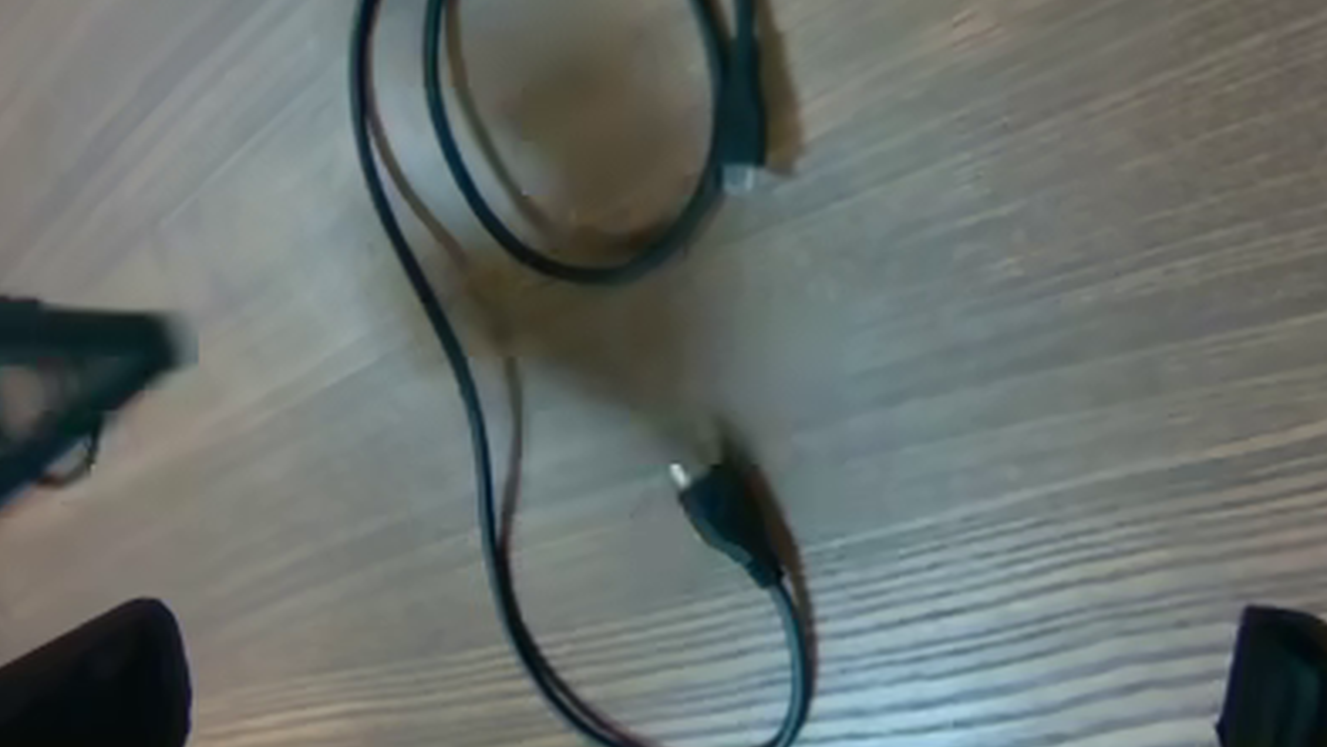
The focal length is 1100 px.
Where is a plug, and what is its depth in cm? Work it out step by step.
Location: (719, 496)
Endpoints: (705, 471), (763, 586)
Size in the image = sqrt((763 - 705)**2 + (586 - 471)**2) = 129 px
Physical size ~ 4.2 cm
Distance from the camera = focal length * physical size / size in the image = 1100 * 4.2 / 129 = 35.8 cm
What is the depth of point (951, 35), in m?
0.30
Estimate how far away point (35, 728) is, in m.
0.07
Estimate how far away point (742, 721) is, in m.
0.38
